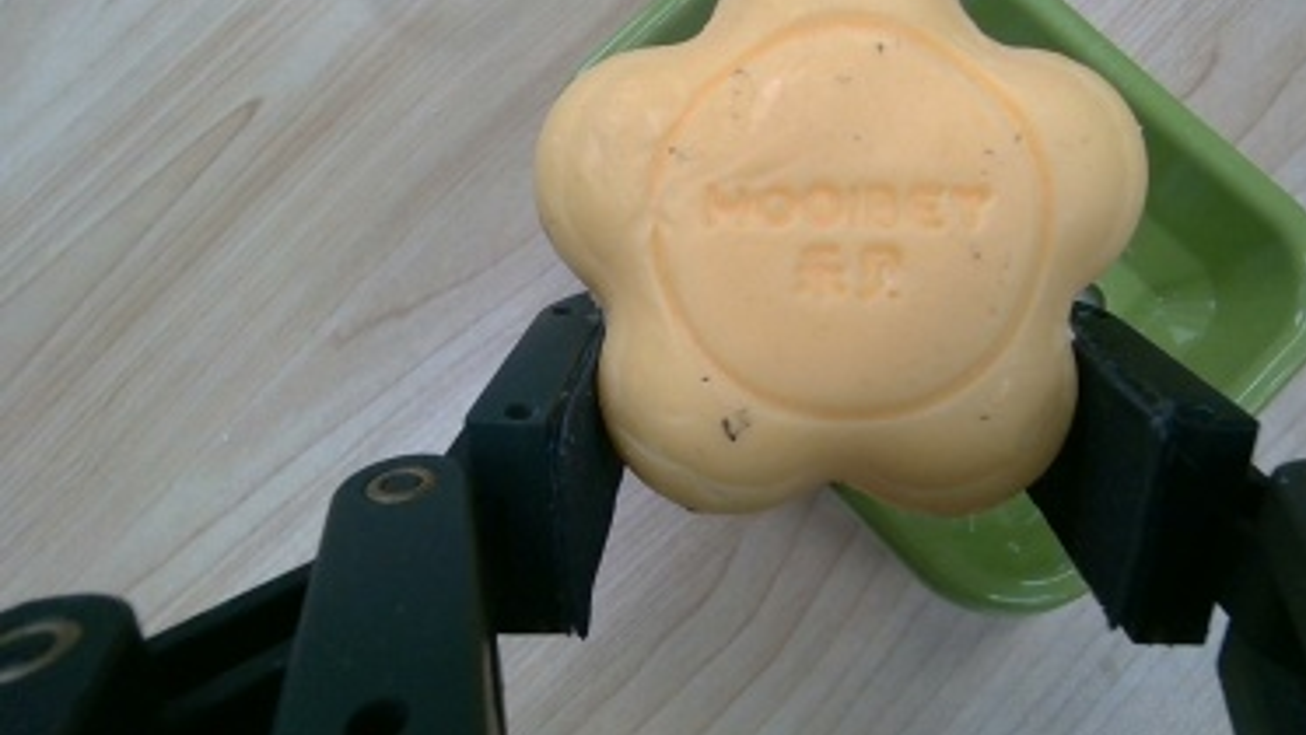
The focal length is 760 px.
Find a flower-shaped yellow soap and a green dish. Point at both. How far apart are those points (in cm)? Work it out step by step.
Flower-shaped yellow soap: pixel (842, 180), depth ≈ 6.3 cm
Green dish: pixel (1220, 285), depth ≈ 14.3 cm
Gap across the image ≈ 8.2 cm
Depth gap = 14.3 - 6.3 = 8.0 cm
Straight-line distance = √(gap across the image² + depth gap²) = √(8.2² + 8.0²) = 11.5 cm
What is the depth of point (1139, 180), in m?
0.07
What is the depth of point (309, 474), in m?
0.17
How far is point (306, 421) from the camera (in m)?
0.17
